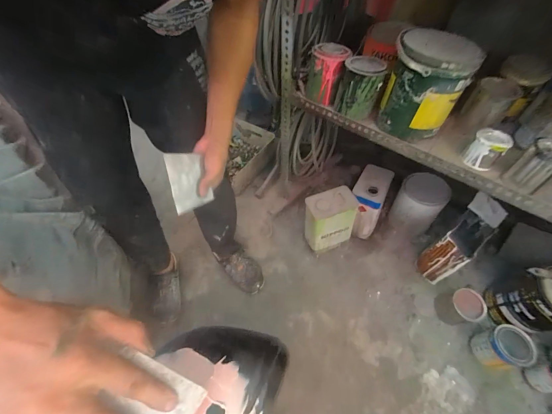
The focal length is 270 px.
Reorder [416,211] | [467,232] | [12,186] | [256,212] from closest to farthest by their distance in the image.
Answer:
[12,186]
[467,232]
[416,211]
[256,212]

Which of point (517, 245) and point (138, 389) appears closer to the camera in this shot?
point (138, 389)

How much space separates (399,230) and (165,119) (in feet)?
3.08

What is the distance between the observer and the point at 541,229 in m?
0.91

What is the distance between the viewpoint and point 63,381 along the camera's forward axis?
190 millimetres

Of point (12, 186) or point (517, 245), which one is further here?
point (517, 245)

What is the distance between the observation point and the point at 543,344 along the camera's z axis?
81.9 centimetres

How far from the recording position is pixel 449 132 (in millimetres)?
738

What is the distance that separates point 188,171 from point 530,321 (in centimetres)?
110.5

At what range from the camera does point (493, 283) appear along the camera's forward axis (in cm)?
91.4

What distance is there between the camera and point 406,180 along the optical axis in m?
0.97

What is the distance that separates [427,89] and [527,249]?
79.2 centimetres

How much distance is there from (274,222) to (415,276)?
57.6 centimetres

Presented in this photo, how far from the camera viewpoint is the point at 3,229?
46.0 cm

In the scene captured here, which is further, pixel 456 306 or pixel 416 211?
pixel 416 211

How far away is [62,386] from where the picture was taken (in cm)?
18.9

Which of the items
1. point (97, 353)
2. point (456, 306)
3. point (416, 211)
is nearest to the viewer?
point (97, 353)

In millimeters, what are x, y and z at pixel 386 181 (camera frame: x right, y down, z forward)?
(374, -87, 903)

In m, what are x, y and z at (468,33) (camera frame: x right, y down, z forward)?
(0.553, -0.498, 0.765)

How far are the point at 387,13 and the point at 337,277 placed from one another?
0.95 meters

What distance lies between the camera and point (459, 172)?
0.61m

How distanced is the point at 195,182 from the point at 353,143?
3.011 ft

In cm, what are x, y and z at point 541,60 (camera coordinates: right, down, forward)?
(64.8, -35.7, 65.1)
